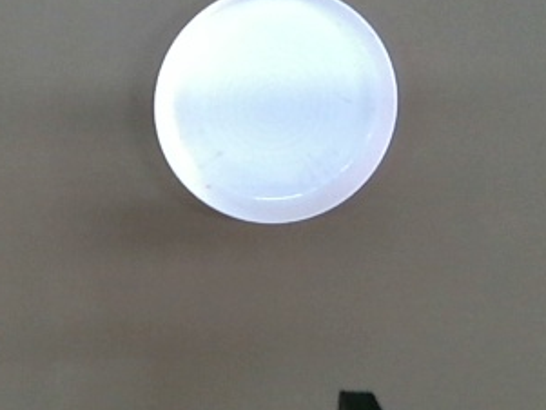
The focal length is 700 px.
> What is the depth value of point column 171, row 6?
Its depth is about 52 cm.
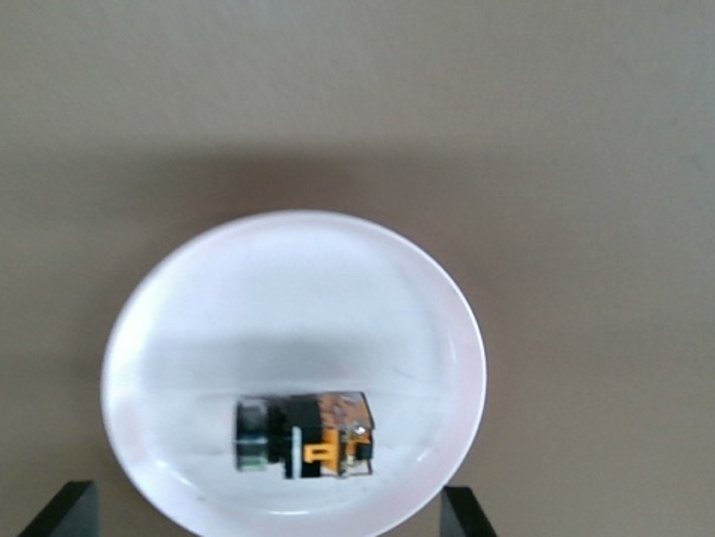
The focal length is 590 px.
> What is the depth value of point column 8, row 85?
Its depth is about 24 cm.
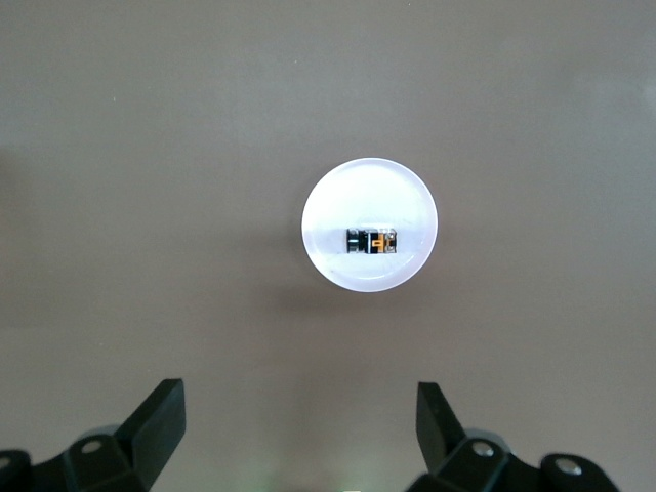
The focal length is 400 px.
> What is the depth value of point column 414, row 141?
Its depth is about 53 cm.
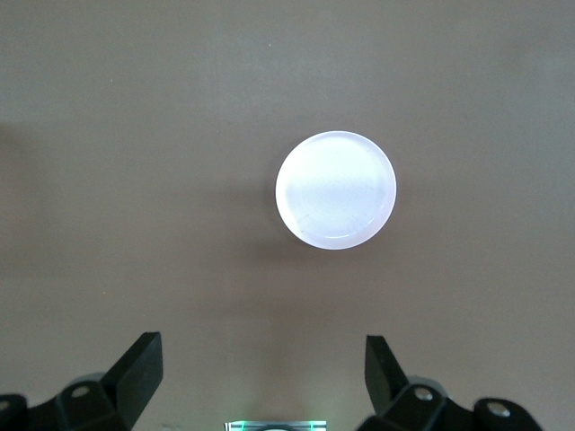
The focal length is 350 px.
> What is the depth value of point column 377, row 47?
Its depth is about 50 cm.
